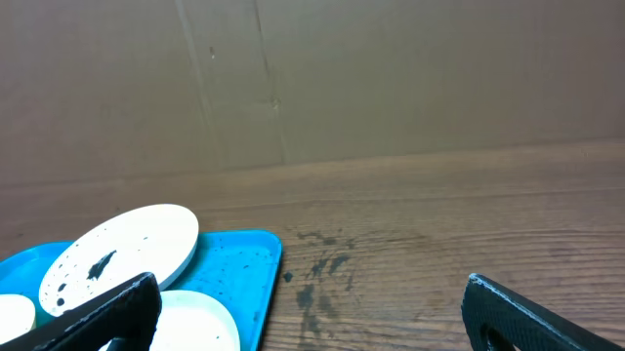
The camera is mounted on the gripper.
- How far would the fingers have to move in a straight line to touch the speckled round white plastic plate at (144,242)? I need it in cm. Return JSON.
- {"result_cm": 41.0}
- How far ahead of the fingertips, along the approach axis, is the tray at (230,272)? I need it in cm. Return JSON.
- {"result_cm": 21.9}
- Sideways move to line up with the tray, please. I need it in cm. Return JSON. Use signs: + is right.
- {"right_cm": -9.4}
